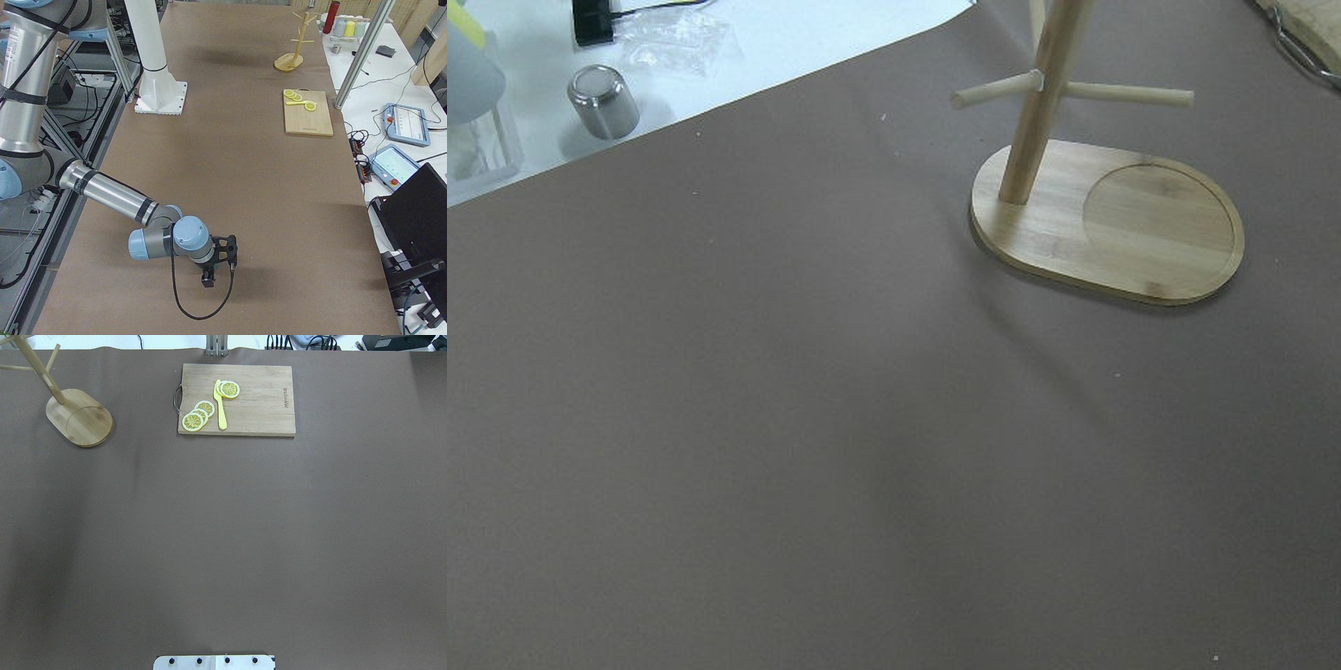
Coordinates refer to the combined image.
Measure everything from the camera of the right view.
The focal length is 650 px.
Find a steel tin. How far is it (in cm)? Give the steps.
Position in the image: (601, 101)
Endpoints: (579, 114), (628, 89)
Size in pixels = sqrt((628 - 579)**2 + (114 - 89)**2) = 55 px
Physical size ~ 5.6 cm
Depth = focal length * physical size / size in pixels = 650 * 5.6 / 55 = 66.2 cm
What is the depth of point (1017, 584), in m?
0.412
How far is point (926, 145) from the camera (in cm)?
55.9
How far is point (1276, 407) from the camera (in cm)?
46.5
